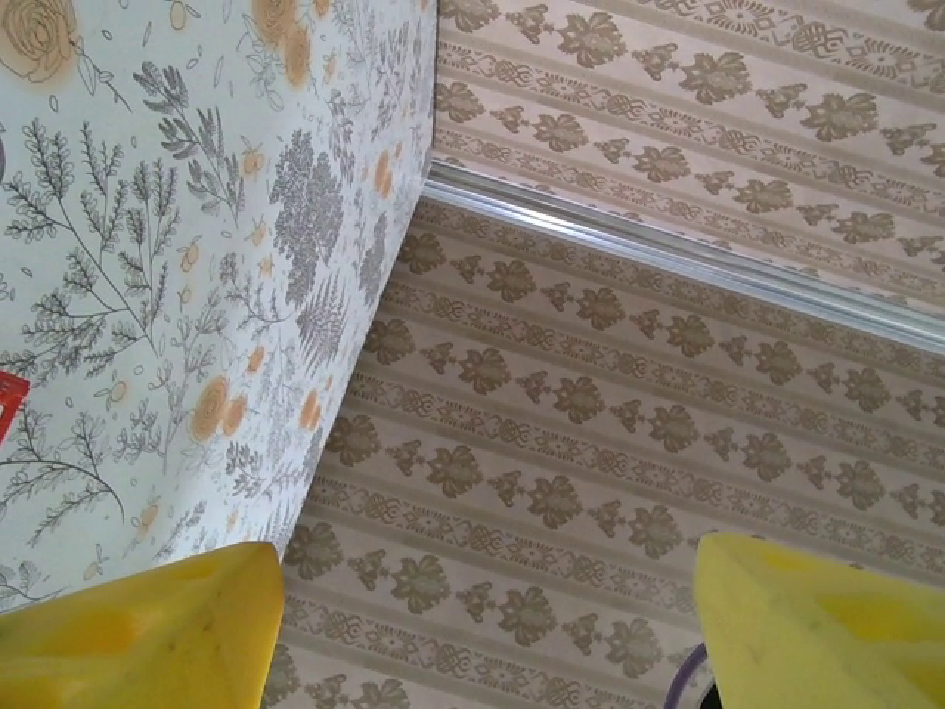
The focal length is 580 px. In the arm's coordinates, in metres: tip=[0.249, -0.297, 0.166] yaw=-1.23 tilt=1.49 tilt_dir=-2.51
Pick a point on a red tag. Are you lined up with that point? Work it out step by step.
Red tag: at (15, 387)
Going straight down, the gripper lands: left of the picture
Gap right in the picture ~ -0.020 m (measured in the arm's xy plane; from this camera angle, the point appears right of the landing spot)
Gap up in the picture ~ -0.065 m
Picture right, in the arm's axes = (cos(yaw), sin(yaw)) = (cos(-1.23), sin(-1.23)) = (0.334, -0.942)
Picture up, in the arm's axes = (-sin(yaw), cos(yaw)) = (0.942, 0.334)
Move = gap right * picture right + gap up * picture up = -0.020 * (0.334, -0.942) + (-0.065) * (0.942, 0.334) = (-0.068, -0.003) m
New position = tip + move = (0.249, -0.297) + (-0.068, -0.003) = (0.181, -0.300) m
Distance to move = sqrt((-0.068)**2 + (-0.003)**2) = 0.068 m
Lined up (within 0.02 m)? 0.068 >= 0.02, so no
